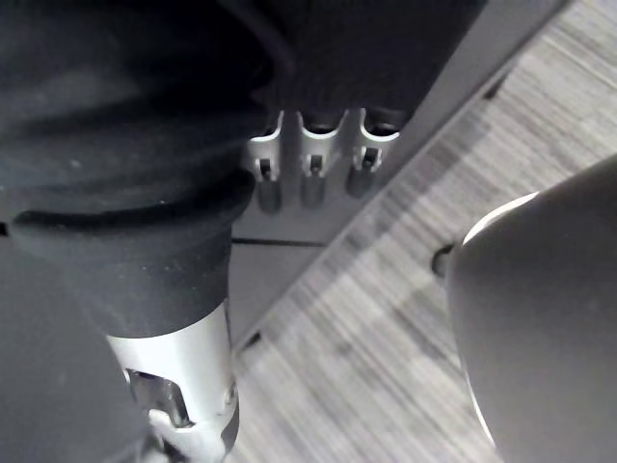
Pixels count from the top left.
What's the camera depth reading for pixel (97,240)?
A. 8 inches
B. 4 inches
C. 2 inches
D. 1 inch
C. 2 inches
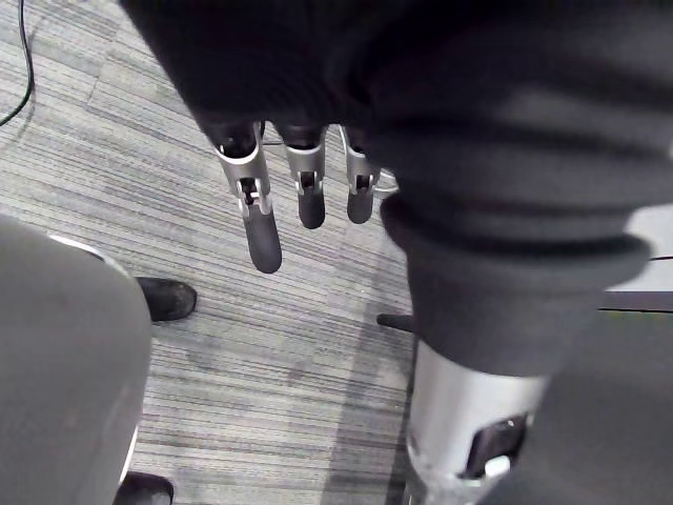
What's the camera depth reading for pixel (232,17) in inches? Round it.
2 inches
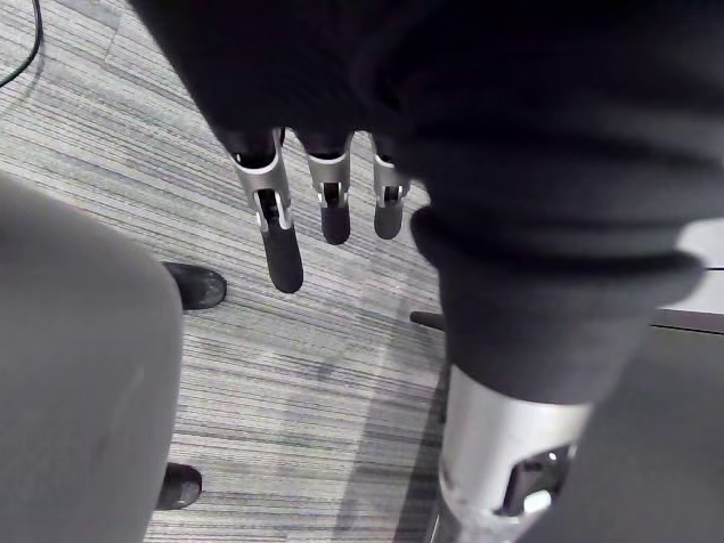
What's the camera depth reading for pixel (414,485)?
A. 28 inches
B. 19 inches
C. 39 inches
A. 28 inches
